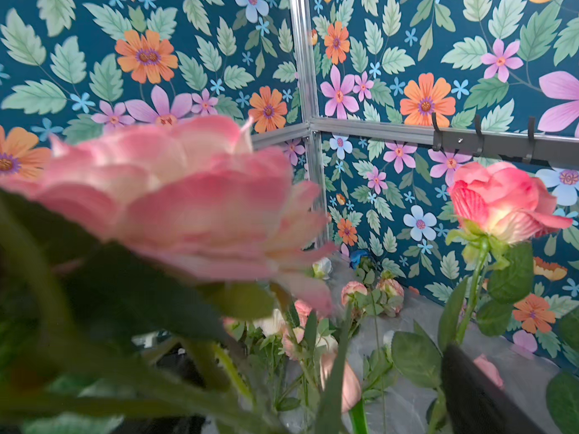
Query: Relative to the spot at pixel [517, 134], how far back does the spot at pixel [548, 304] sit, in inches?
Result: roughly 2.6 in
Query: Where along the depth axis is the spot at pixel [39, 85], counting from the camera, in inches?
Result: roughly 19.2 in
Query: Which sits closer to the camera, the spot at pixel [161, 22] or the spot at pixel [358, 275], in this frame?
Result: the spot at pixel [161, 22]
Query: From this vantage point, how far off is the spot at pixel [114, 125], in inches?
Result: roughly 22.1 in
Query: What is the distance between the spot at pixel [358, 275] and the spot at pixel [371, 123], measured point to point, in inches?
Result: roughly 14.7 in
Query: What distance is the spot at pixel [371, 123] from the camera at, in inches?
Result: roughly 25.2 in
